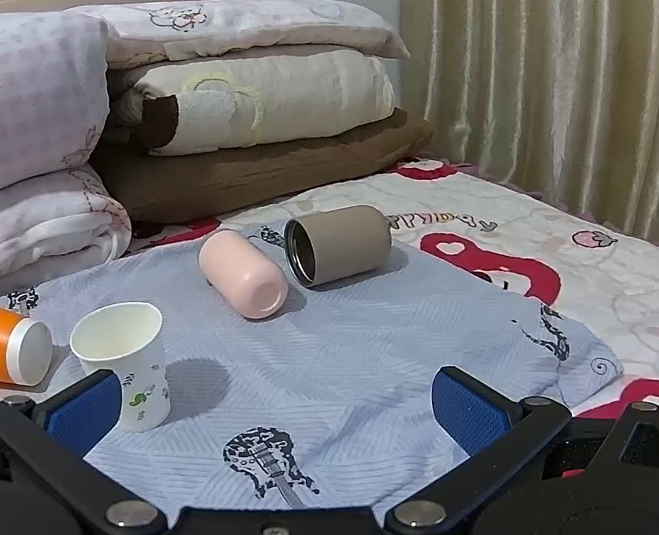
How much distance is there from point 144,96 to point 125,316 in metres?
0.440

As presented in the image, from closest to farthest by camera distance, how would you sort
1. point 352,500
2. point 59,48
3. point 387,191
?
point 352,500
point 59,48
point 387,191

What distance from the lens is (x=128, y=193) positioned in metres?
0.670

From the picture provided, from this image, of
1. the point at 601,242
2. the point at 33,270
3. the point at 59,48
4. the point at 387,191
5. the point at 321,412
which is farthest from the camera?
the point at 387,191

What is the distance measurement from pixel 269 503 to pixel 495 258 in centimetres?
49.9

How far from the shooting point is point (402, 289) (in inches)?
21.22

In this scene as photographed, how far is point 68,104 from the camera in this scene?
0.486m

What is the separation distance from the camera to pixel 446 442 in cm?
35.1

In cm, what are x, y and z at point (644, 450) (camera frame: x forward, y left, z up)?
(7.5, -6.2, -3.5)

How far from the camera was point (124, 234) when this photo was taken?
0.594m

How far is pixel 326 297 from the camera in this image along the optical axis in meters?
0.521

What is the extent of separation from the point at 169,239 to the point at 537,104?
98.2cm

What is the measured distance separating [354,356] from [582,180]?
847 mm

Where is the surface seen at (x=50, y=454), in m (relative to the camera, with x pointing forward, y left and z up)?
(0.062, 0.042, -0.029)

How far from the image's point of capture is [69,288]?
513 mm

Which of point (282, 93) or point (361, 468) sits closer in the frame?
point (361, 468)

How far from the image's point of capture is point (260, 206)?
0.820 m

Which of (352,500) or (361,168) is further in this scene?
(361,168)

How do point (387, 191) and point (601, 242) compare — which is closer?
point (601, 242)

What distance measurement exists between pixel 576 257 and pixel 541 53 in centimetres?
67.9

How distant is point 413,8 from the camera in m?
1.354

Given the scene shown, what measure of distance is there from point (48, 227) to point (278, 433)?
0.371 meters

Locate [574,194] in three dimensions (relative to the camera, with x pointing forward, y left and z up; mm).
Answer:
(1044, -586, 169)
